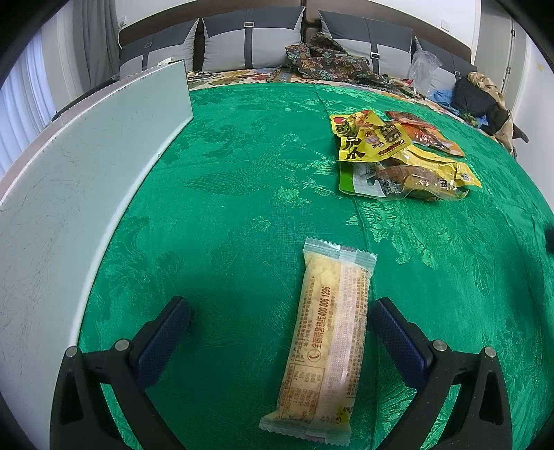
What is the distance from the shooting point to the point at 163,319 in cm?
8.2

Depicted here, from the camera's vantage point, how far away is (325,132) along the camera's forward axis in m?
0.240

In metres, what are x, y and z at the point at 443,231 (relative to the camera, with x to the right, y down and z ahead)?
(0.147, -0.006, 0.150)

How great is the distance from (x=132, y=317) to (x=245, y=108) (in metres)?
0.322

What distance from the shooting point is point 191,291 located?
4.77 inches

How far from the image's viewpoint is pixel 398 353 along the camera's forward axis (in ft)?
0.236

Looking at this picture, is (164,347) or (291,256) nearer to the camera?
(164,347)

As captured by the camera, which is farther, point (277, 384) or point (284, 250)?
point (284, 250)

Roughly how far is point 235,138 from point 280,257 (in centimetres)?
16.8

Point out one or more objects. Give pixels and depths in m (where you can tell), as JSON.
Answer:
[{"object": "long pale-yellow snack bar packet", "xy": [329, 332], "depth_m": 0.097}, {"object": "green cloth", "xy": [242, 173], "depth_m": 0.188}, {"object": "dark bag", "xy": [477, 100]}, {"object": "grey-white board", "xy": [86, 166]}]

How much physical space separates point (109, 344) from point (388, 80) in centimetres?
119.6

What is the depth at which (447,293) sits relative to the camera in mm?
116

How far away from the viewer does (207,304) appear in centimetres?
11.7

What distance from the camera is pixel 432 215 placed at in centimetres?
16.1

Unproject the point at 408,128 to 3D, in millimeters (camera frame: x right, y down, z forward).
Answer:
(184, -156, 236)

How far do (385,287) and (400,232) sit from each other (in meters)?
0.052

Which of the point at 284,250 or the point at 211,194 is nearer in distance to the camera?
the point at 284,250

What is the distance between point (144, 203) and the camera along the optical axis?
0.168 metres
